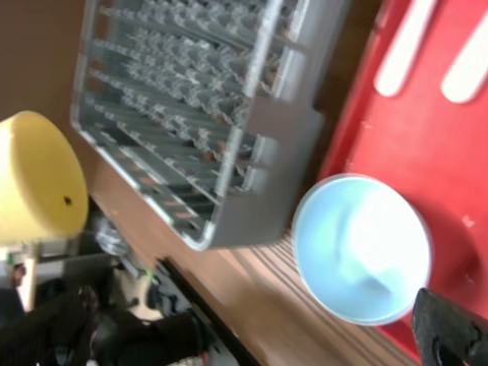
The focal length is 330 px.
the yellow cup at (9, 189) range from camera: 0.179 metres
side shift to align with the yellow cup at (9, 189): left 0.135 metres
